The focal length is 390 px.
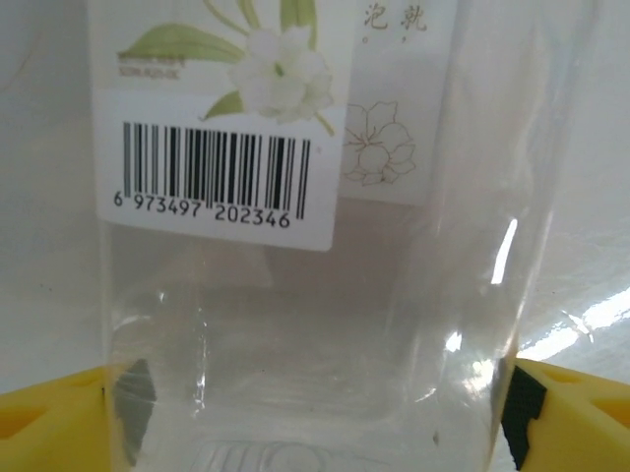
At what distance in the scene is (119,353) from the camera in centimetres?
11.3

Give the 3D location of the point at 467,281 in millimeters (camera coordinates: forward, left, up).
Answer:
(106, -42, -13)

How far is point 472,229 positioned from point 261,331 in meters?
0.065

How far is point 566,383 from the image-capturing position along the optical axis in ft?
0.247

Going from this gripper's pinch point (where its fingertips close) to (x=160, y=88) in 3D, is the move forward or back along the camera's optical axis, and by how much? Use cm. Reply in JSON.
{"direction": "back", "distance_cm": 3.1}

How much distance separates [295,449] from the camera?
12.0 cm

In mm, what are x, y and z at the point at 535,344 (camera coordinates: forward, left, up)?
(110, -63, -31)

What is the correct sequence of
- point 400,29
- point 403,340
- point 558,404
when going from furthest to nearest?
point 403,340, point 400,29, point 558,404

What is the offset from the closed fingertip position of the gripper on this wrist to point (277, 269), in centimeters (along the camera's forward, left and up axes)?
(1.2, 1.2, 2.5)

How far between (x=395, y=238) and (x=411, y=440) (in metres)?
0.065

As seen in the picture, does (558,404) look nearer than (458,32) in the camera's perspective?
Yes

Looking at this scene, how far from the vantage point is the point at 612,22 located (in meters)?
0.089

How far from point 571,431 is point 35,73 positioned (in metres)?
0.138

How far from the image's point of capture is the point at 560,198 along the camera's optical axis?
0.326ft

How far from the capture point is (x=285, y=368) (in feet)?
0.372

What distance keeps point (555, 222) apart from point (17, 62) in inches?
5.60

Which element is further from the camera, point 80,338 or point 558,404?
point 80,338

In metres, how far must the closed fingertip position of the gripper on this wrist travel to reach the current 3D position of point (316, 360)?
0.019

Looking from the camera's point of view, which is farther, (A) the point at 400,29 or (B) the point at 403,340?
(B) the point at 403,340

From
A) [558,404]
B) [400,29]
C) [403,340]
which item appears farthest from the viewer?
[403,340]

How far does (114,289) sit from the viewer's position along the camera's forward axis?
10.9 cm

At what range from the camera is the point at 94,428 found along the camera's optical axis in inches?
2.86

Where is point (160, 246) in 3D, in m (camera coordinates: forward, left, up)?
(0.105, 0.042, -0.003)

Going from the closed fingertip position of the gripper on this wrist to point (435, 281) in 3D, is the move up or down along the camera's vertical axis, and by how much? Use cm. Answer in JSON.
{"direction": "up", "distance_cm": 2.2}

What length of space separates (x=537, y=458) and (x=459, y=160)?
68 mm

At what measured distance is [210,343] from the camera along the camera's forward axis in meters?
0.112

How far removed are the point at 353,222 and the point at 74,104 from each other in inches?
3.03
